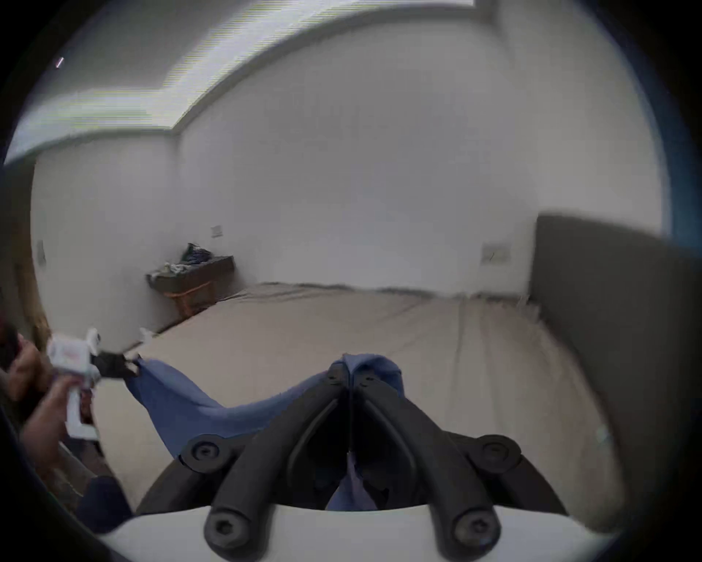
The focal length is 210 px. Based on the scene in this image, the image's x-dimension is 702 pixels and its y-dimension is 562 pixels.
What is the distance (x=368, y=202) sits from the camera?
1.169 meters

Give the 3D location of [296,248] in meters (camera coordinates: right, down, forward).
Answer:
(-0.386, -0.236, 1.443)

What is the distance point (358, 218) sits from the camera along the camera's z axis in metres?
1.221

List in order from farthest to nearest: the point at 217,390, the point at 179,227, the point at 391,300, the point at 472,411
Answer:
the point at 179,227, the point at 391,300, the point at 217,390, the point at 472,411

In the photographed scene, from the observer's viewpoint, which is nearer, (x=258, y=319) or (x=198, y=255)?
(x=258, y=319)

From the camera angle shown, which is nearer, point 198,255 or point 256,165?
point 256,165

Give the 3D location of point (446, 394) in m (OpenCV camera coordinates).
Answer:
(0.282, 0.332, 0.514)

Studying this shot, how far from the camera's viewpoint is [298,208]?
133.6 centimetres

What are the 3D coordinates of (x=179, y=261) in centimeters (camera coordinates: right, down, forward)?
(-201.4, -23.3, 190.0)

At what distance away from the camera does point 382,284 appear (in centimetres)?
131.4

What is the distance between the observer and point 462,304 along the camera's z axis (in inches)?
41.00

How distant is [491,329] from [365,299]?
0.702m

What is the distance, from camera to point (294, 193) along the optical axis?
4.288ft

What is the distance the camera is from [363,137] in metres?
1.033

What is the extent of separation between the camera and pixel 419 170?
1004 mm

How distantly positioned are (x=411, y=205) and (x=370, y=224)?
10.56 inches

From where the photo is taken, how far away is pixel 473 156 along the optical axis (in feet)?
2.848

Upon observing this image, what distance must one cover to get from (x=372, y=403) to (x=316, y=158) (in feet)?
4.577

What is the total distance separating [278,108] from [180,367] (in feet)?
5.565

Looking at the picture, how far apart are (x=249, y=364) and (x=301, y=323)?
0.348m

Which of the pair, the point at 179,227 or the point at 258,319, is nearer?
the point at 258,319

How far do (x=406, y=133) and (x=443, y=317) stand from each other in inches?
39.74

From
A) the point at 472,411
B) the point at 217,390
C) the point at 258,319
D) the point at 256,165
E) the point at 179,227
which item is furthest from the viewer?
the point at 179,227
